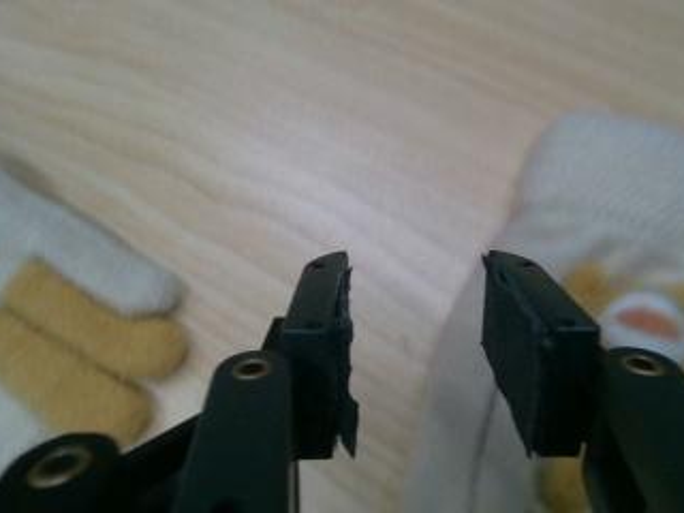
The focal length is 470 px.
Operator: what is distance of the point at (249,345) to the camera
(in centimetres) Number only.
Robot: 16.2
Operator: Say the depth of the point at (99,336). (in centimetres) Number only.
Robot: 15.6
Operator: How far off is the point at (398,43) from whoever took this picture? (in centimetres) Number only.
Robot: 21.9
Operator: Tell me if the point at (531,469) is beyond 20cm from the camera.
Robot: no
